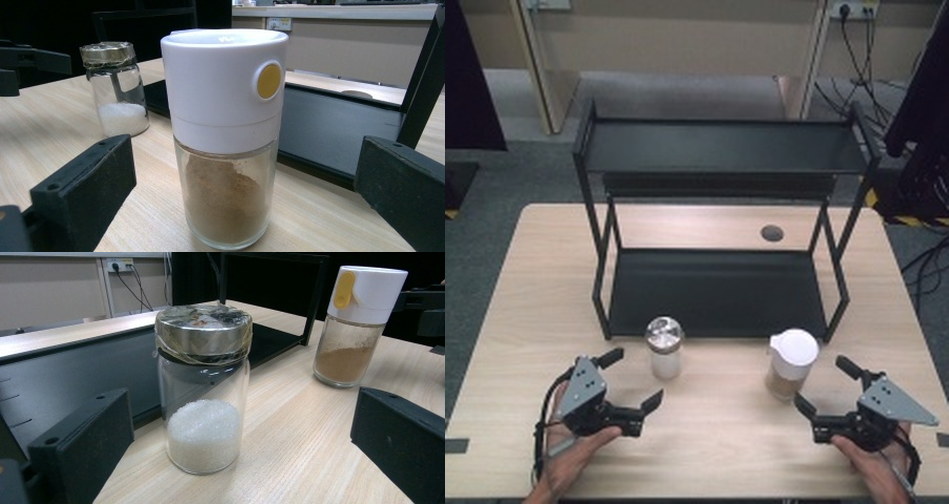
the shaker at (226, 130) depth estimate (centimetres):
11
depth of the point at (194, 80) (centimetres):
10
distance the shaker at (226, 130) to the point at (73, 165) (centimetres):
7
more distant of the point at (194, 186) / the point at (73, 165):
point at (194, 186)
estimated 3D distance, the point at (126, 233) to the point at (409, 187) (centimetres):
18
